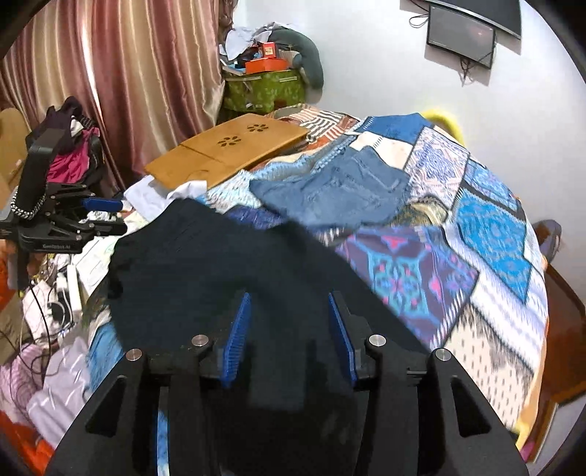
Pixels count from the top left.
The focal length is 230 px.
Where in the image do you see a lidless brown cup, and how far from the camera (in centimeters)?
There isn't a lidless brown cup in this view.
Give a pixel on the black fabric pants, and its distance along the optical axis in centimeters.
(219, 264), 23.6 cm
